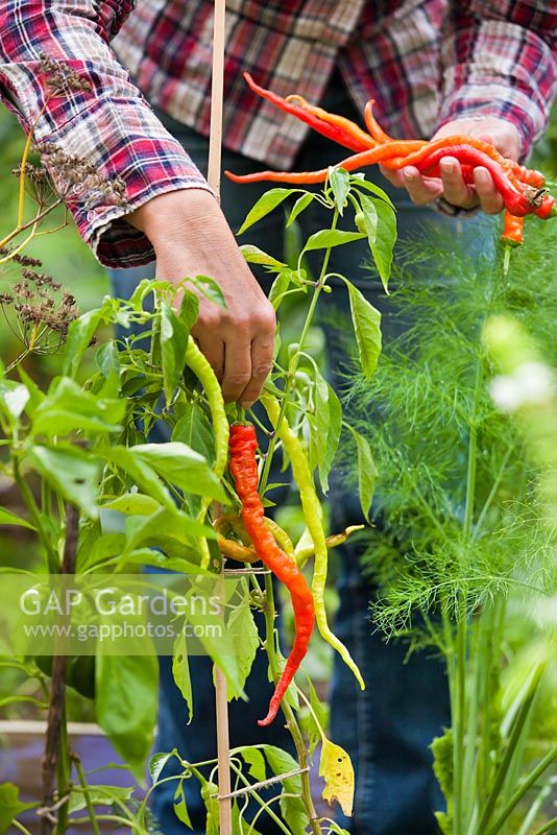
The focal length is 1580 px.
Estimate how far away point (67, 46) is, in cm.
124.1
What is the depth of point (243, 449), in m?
1.164
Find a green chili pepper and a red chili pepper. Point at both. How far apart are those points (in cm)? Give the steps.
Green chili pepper: pixel (313, 528), depth ~ 119.8 cm
Red chili pepper: pixel (270, 554), depth ~ 115.7 cm
Offset across the image ~ 3.6 cm
Depth offset = 119.8 - 115.7 = 4.1 cm
Straight-line distance = sqrt(offset across the image**2 + depth offset**2) = sqrt(3.6**2 + 4.1**2) = 5.5 cm
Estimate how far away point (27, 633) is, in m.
1.054
